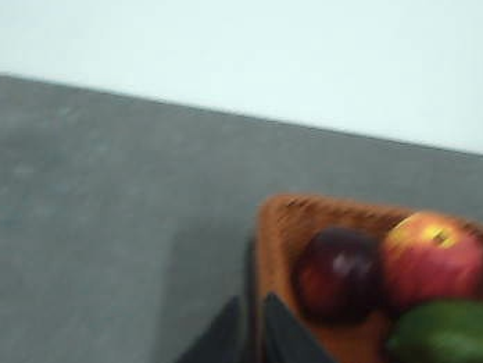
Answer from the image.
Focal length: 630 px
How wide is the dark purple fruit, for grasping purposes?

Around 2.3 inches

